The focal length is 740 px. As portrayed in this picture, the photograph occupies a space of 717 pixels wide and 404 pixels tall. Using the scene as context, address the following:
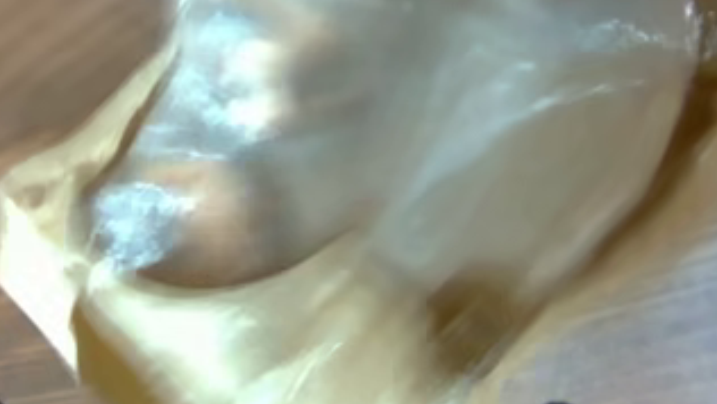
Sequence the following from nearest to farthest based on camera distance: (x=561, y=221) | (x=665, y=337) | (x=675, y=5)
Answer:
(x=675, y=5) < (x=561, y=221) < (x=665, y=337)

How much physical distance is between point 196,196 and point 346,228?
40 mm

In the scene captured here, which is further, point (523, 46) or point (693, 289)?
point (693, 289)

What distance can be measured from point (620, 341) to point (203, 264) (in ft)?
0.368

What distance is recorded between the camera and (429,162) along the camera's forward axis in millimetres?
178

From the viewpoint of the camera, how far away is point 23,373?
0.904ft

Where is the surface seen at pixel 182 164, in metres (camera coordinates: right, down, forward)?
(-0.046, -0.010, 0.188)

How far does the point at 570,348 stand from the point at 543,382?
1.5 cm

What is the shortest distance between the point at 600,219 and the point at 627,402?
0.065 meters

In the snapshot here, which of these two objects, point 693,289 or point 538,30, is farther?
point 693,289

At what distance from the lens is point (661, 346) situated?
7.94 inches

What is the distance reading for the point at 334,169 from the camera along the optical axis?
0.183m

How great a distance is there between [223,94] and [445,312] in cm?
7.9

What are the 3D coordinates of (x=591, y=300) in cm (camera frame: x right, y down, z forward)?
(5.9, 2.5, 19.7)

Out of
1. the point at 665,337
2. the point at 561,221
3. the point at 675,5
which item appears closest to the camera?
the point at 675,5

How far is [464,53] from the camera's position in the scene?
167 millimetres

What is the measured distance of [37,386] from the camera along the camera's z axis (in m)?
0.277

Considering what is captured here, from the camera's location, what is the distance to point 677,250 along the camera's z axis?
187 millimetres

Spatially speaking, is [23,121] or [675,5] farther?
[23,121]

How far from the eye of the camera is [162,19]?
7.35 inches

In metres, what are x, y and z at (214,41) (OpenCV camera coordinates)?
(-0.035, -0.039, 0.173)

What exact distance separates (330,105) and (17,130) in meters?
0.107

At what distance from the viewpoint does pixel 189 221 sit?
0.193 m
